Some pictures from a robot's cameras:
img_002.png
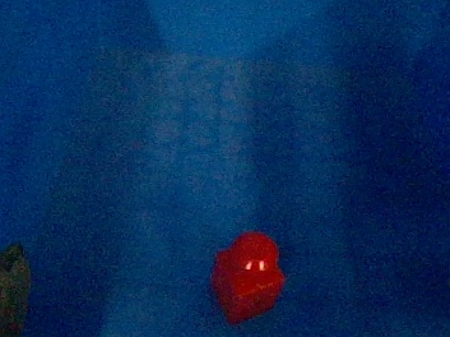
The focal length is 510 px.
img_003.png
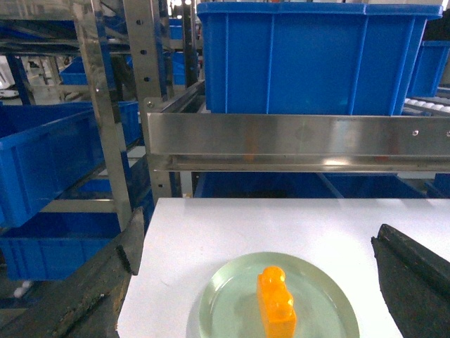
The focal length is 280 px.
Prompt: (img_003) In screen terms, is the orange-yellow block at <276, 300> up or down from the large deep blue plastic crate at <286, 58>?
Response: Down.

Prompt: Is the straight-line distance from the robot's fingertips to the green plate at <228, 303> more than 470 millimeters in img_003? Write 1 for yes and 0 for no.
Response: 0

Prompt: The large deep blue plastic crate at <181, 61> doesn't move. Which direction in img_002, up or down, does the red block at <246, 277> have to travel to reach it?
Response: Up.

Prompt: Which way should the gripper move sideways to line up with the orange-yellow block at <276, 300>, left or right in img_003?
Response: Right.

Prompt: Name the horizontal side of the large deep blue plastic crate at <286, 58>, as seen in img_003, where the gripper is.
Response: Left.

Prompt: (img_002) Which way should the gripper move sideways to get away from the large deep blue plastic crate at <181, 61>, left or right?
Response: Right.

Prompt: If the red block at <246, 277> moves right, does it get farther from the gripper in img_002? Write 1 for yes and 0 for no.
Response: 1

